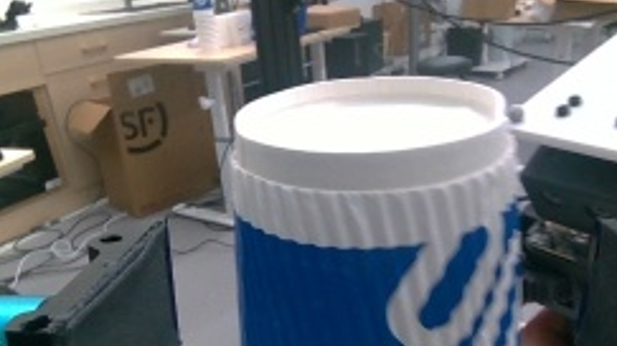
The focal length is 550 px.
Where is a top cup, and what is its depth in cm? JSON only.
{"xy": [377, 311], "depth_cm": 10.2}
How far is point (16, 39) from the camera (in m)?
2.34
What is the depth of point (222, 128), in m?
2.23
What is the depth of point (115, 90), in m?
2.33
